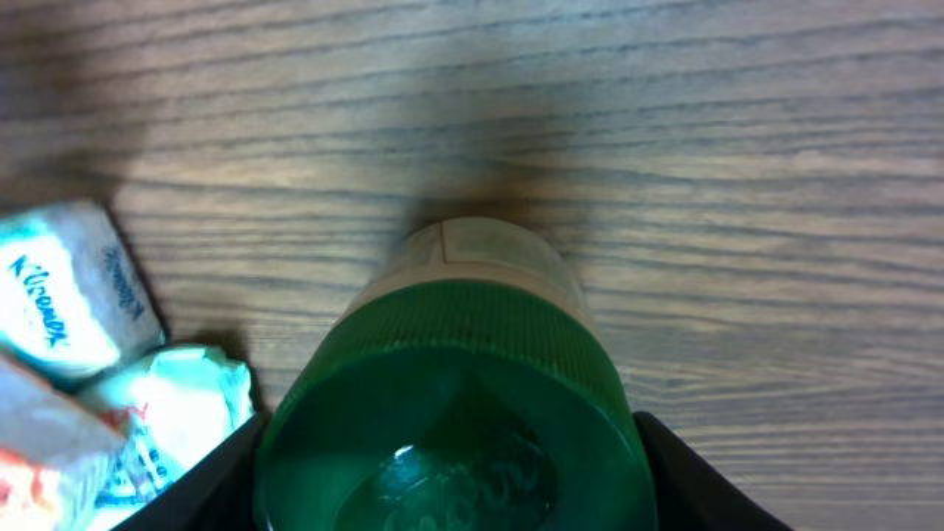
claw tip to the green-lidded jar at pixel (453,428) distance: 2.4 centimeters.
